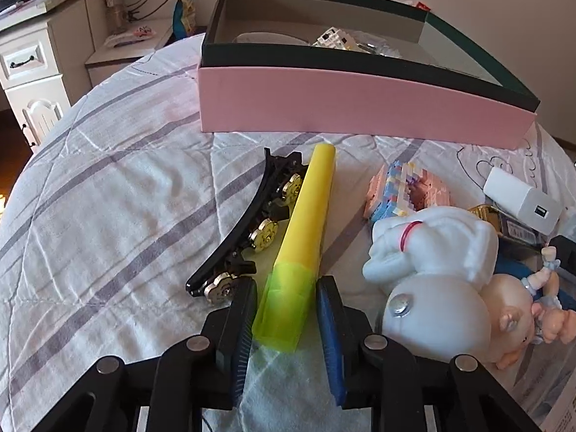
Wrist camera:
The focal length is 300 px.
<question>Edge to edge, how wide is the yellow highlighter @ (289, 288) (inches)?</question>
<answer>0.6 inches</answer>
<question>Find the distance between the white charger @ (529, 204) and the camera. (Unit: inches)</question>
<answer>5.3 inches</answer>
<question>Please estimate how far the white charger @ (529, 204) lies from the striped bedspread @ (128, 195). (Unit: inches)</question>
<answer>8.9 inches</answer>
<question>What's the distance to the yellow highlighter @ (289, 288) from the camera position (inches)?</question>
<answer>4.2 inches</answer>
